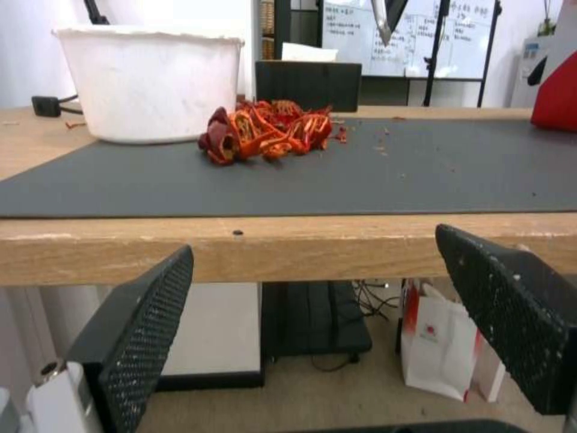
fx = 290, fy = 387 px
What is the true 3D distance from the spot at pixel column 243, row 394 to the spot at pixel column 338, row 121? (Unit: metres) 0.827
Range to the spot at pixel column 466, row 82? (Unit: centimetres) 268.2
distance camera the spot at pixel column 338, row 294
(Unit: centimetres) 137.9
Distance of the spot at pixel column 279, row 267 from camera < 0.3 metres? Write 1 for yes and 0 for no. 1
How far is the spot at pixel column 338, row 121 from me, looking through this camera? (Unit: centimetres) 51.3
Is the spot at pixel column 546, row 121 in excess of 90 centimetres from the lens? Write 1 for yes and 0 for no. 0
